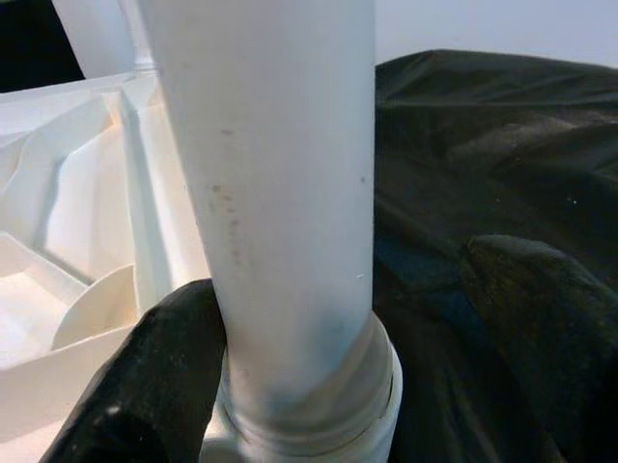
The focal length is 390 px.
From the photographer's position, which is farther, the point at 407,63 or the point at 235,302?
the point at 407,63

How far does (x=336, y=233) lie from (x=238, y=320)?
0.090 feet

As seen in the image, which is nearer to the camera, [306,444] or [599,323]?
[599,323]

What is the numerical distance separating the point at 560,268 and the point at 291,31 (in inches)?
2.46

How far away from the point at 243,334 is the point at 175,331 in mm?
15

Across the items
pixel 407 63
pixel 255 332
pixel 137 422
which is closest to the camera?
pixel 137 422

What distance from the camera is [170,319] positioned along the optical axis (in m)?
0.07

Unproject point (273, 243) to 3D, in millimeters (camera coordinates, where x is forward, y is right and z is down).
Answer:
(67, -6, 3)

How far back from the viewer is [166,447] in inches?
2.39

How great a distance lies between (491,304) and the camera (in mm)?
83

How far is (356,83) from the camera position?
0.201ft

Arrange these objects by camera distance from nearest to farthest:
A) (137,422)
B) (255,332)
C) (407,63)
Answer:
1. (137,422)
2. (255,332)
3. (407,63)

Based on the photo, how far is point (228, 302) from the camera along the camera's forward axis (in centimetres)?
7.8

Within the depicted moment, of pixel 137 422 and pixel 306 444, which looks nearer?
pixel 137 422

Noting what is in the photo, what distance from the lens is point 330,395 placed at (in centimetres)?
8.5

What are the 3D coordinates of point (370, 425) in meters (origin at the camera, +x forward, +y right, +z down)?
(0.093, 0.015, 0.048)

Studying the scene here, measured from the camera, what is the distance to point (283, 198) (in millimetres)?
66

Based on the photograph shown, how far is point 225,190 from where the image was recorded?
0.06 meters

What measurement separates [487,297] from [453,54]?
443mm

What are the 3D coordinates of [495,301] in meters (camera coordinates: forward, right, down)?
(0.082, 0.039, 0.016)

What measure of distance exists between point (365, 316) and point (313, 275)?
0.072 ft

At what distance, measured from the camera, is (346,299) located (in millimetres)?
77
